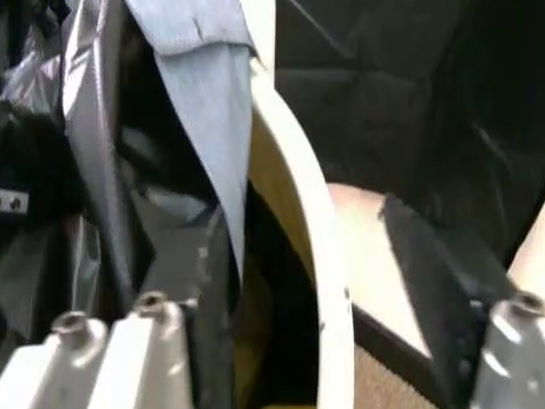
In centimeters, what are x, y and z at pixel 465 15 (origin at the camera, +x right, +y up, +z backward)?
(16.9, 12.4, -33.8)

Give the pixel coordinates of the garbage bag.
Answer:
(207, 288)

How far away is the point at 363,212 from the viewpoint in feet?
1.663

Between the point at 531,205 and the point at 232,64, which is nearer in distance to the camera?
the point at 232,64

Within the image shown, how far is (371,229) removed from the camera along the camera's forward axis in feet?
1.672

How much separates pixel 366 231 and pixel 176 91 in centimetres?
41.9

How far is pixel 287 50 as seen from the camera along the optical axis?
40.1 cm

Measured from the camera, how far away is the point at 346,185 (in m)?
0.479

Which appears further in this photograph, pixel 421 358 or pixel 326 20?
pixel 421 358

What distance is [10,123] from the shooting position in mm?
218

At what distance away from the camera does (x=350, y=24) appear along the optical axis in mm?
381

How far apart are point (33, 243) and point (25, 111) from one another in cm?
7.2

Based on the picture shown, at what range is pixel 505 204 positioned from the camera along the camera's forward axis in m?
0.317

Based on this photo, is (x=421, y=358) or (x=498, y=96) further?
(x=421, y=358)

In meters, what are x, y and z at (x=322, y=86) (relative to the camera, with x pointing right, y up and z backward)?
(0.054, 0.095, -0.418)

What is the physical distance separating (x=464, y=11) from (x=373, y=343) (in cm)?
36.9

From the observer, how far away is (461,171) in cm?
36.5

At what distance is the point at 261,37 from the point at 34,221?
0.338 meters
